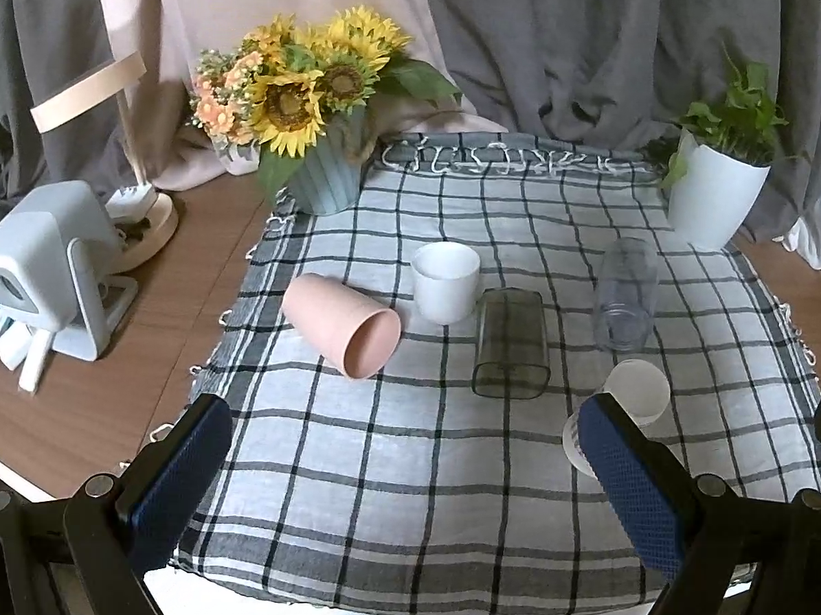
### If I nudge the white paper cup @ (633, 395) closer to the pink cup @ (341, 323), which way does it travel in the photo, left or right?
left

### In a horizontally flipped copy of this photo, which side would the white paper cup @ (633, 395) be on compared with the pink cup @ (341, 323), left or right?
left

